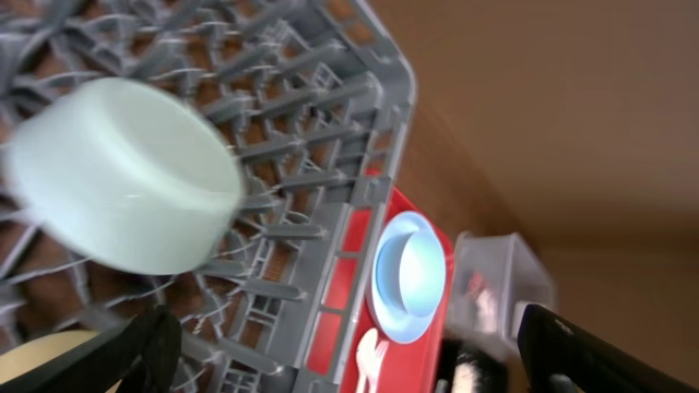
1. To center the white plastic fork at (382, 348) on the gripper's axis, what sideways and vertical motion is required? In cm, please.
The sideways and vertical offset from the gripper's axis to the white plastic fork at (382, 348) is 4.3 centimeters to the right and 31.0 centimeters down.
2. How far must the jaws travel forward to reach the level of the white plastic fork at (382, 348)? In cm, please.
Along the gripper's pointing direction, the white plastic fork at (382, 348) lies ahead of the fingertips by 25.8 centimeters.
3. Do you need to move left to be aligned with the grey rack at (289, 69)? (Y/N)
Y.
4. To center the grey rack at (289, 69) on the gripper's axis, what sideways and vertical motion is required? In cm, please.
To center the grey rack at (289, 69) on the tool axis, the gripper moves 5.9 centimeters to the left and 3.2 centimeters up.
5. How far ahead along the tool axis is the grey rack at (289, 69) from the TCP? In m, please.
In the pointing direction, the distance still to close between the jaws and the grey rack at (289, 69) is 0.299 meters.
